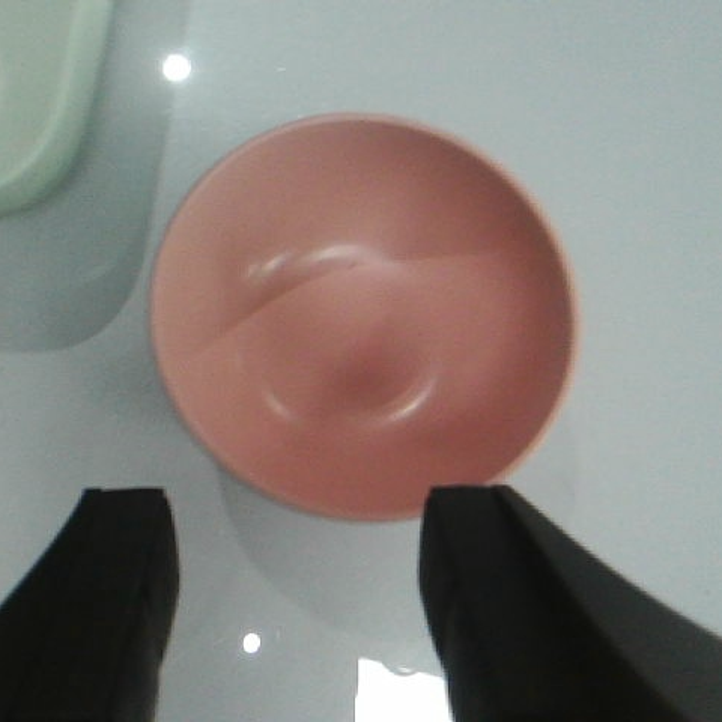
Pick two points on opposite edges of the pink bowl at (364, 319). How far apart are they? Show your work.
True span ≈ 13.2 cm
Opposite edges: (172, 397), (550, 233)
Span in the image = √((550 - 172)² + (397 - 233)²) = 412 px
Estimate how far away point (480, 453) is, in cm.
24.9
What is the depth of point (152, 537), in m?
0.10
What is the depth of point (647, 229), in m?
0.30
